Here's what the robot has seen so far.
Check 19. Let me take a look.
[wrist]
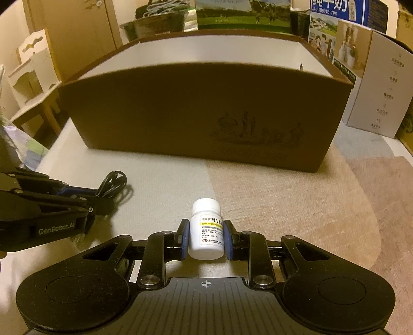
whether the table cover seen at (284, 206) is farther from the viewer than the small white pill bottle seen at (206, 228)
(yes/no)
Yes.
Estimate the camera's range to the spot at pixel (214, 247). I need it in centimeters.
11.5 cm.
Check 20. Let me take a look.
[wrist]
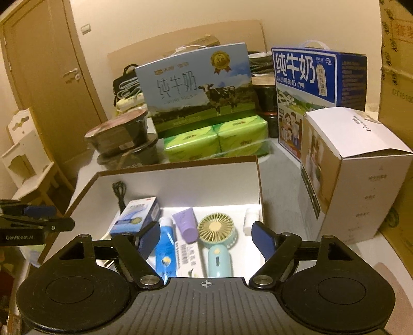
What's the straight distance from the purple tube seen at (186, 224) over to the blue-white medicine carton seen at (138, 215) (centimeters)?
9.6 cm.
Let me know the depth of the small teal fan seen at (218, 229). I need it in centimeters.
30.9 cm.
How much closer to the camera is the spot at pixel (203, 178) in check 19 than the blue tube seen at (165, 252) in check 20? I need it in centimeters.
10.2 cm.
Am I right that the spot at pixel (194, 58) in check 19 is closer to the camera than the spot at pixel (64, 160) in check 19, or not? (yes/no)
No.
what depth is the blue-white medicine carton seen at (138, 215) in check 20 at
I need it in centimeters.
34.0 cm.
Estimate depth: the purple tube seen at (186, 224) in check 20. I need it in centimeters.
31.8 cm.
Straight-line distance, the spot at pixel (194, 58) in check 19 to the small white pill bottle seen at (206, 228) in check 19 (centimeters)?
36.4 cm.
